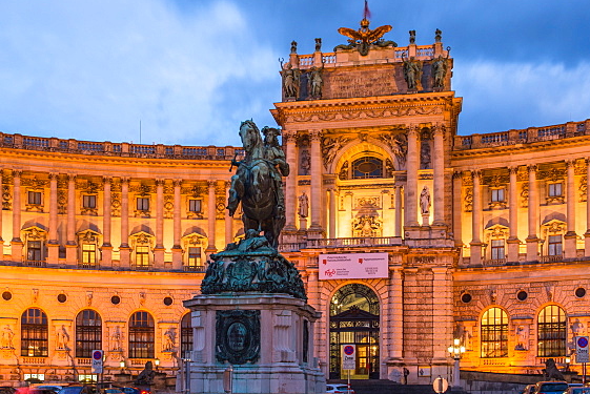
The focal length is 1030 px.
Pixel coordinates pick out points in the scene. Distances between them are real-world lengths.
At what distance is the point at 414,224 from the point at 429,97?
9773 millimetres

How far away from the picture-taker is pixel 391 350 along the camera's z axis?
7512 cm

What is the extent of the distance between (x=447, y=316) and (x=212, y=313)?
44459 mm

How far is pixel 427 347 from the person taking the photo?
75621mm

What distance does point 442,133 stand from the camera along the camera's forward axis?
78.9 metres

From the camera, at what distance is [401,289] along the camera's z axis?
7586cm

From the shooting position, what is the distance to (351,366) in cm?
3318

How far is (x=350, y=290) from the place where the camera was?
78.0 metres

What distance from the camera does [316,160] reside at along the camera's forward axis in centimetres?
7995

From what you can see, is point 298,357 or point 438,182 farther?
point 438,182

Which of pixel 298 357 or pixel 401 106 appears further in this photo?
pixel 401 106

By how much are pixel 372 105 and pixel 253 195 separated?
152 ft

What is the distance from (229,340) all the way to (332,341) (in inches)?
1787

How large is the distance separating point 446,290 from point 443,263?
2038mm

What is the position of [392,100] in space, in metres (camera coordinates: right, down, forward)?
(7.48, -7.39, 79.17)

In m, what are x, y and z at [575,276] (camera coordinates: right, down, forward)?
(21.31, 6.07, 78.54)

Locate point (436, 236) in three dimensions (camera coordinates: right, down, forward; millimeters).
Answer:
(10538, 2974, 76691)

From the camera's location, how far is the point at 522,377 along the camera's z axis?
68.8 meters

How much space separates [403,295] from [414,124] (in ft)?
43.6

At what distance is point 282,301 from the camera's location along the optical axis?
33.0 m
